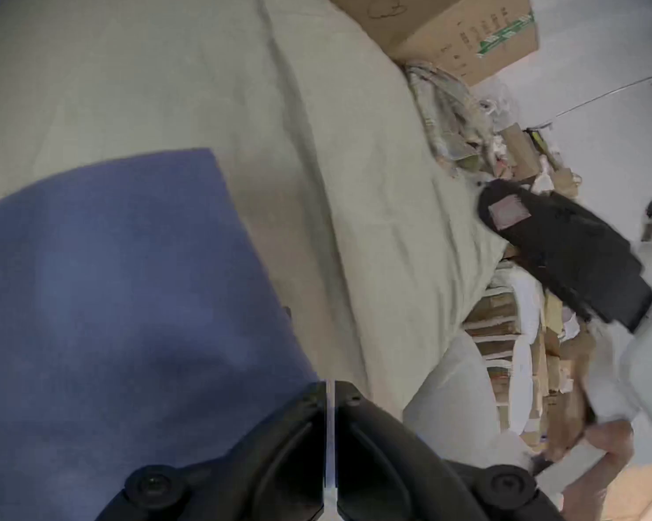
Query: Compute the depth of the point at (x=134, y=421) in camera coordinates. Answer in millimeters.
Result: approx. 83 millimeters
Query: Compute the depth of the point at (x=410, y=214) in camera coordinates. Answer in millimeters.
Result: approx. 283 millimeters
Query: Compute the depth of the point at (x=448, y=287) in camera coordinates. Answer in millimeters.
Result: approx. 288 millimeters
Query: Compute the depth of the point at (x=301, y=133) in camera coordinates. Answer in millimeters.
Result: approx. 214 millimeters
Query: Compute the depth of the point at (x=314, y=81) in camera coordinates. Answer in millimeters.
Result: approx. 259 millimeters
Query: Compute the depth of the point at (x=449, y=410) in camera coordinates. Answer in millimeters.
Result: approx. 214 millimeters
